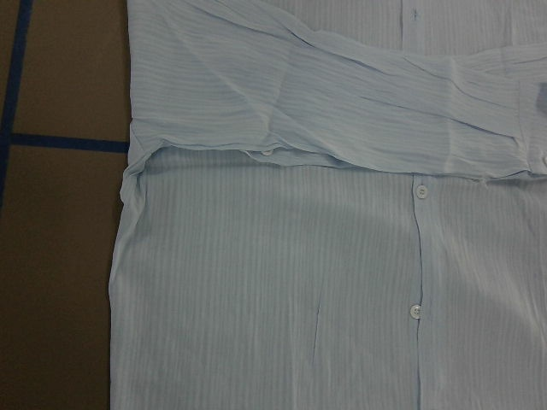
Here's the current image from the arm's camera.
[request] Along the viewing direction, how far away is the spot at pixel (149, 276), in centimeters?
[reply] Depth: 32.6 centimeters.
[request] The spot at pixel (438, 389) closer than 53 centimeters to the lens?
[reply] Yep.
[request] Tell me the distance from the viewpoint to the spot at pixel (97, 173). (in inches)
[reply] It's roughly 13.1 inches from the lens.
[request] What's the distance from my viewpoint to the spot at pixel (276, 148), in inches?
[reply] Roughly 14.2 inches.
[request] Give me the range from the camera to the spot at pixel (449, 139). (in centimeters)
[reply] 39.3 centimeters, roughly.
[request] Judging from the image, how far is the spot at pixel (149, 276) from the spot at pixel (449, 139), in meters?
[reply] Approximately 0.310 meters.
